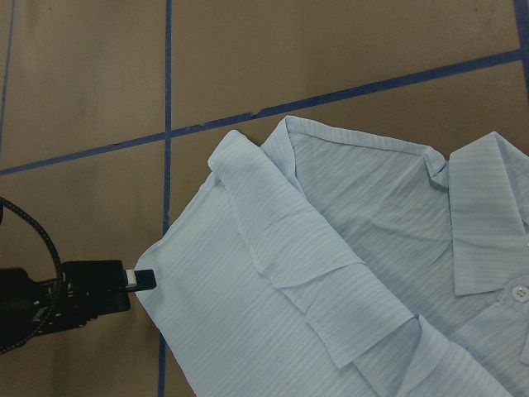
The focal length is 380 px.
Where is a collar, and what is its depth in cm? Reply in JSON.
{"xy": [488, 169], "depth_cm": 31.0}
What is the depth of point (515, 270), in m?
0.299
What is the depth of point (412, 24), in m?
0.368
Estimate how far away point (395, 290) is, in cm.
34.1
